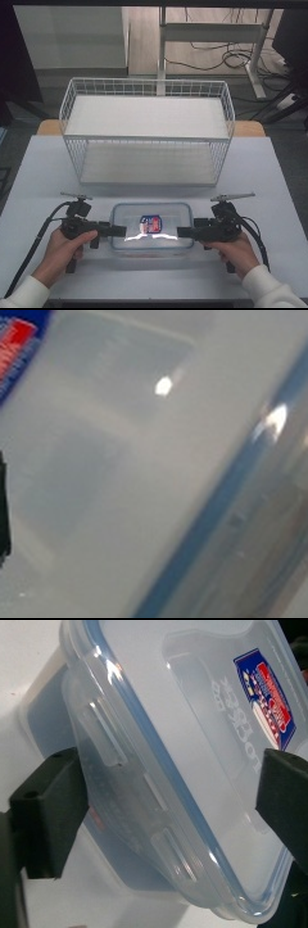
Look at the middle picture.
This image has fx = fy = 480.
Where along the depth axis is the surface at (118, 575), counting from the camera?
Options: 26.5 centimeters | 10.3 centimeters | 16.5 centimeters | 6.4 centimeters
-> 16.5 centimeters
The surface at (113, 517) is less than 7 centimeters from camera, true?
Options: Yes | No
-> No
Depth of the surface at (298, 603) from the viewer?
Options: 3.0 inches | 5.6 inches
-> 5.6 inches
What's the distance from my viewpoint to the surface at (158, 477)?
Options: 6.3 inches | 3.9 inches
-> 6.3 inches
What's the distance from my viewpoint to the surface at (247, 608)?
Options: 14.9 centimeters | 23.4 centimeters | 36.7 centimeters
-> 14.9 centimeters
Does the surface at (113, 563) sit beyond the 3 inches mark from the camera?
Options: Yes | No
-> Yes
